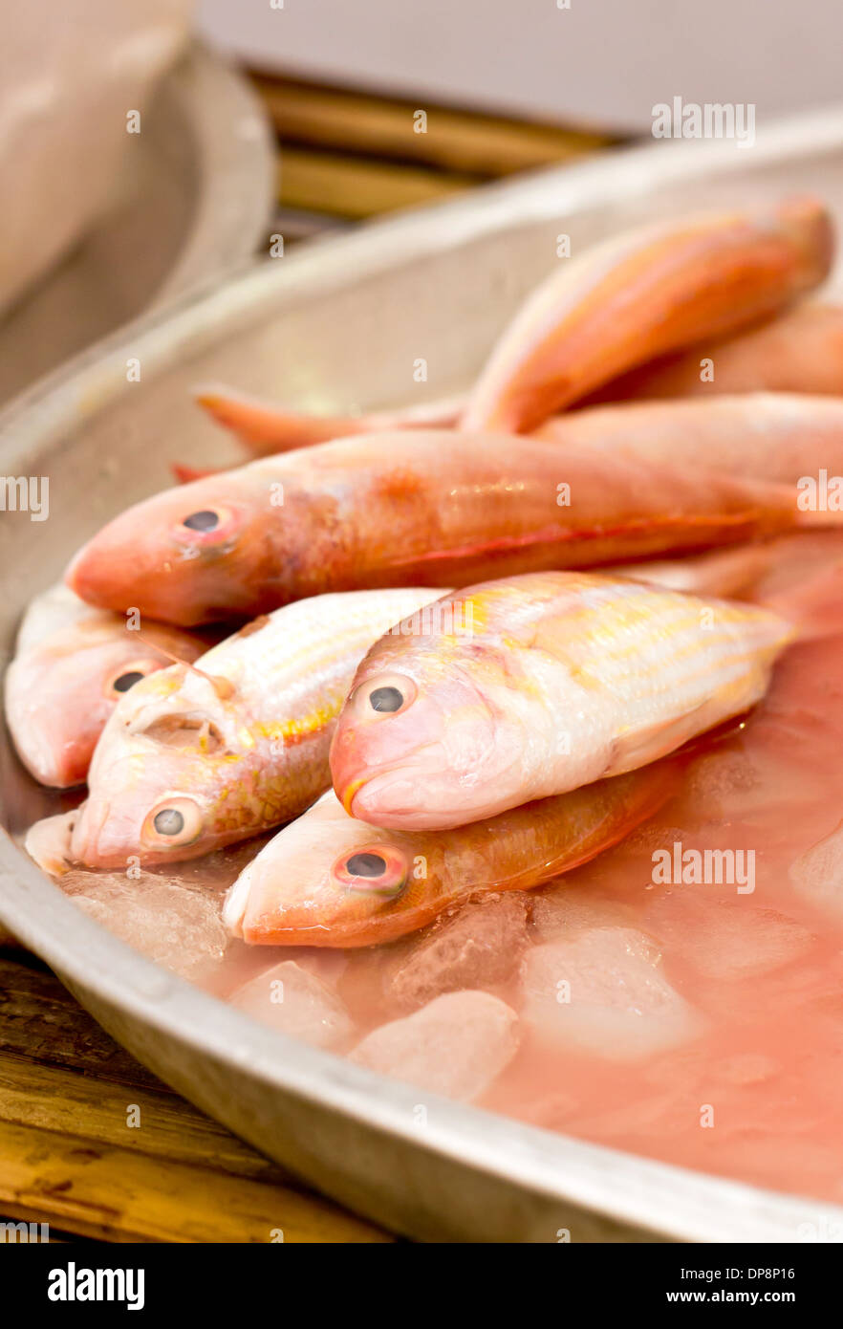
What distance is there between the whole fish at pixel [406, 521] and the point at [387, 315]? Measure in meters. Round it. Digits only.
0.19

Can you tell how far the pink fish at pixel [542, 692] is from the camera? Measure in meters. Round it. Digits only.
0.44

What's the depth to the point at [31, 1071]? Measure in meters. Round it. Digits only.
0.47

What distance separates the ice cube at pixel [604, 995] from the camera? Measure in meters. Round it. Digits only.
0.43

